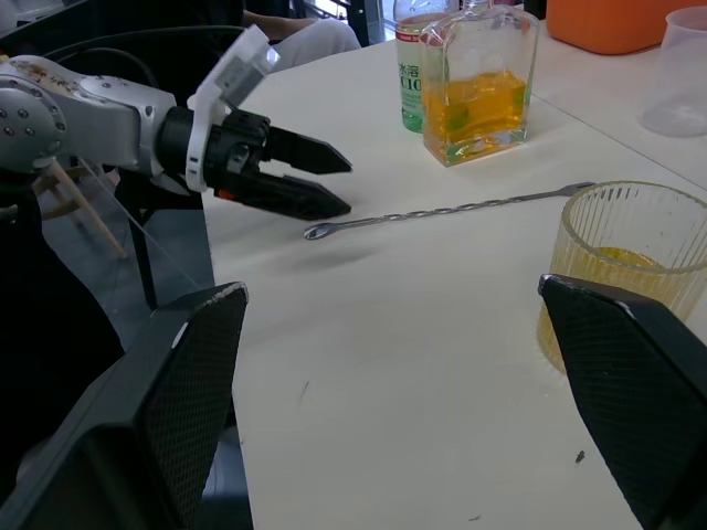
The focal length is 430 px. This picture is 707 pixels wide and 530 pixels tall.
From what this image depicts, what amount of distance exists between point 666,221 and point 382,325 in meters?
0.171

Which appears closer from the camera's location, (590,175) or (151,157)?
(151,157)

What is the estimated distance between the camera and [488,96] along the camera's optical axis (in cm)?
39.0

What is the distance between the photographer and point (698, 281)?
18.1 centimetres

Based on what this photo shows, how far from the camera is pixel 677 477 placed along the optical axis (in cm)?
6.3

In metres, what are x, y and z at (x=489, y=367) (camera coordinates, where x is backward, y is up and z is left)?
(-0.260, -0.065, -0.083)

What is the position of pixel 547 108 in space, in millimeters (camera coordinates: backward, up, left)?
(-479, 167, -217)

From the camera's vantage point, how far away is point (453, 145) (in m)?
0.410

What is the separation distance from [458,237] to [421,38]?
0.194 meters

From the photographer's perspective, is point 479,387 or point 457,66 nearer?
point 479,387

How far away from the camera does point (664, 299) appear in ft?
0.616

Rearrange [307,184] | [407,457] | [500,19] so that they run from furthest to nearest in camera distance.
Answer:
1. [500,19]
2. [307,184]
3. [407,457]

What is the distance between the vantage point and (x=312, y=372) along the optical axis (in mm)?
275

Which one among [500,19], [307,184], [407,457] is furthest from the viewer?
[500,19]

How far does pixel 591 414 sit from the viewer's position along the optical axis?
0.277 ft

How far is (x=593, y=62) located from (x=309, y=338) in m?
0.518

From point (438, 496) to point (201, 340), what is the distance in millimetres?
185

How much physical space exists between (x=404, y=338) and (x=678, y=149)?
321 millimetres

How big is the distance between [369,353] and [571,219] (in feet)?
0.468

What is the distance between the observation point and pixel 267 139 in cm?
33.4

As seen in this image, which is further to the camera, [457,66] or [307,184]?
[457,66]

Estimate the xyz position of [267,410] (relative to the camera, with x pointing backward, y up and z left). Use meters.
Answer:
(-0.260, -0.091, 0.051)

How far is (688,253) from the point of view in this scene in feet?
0.672
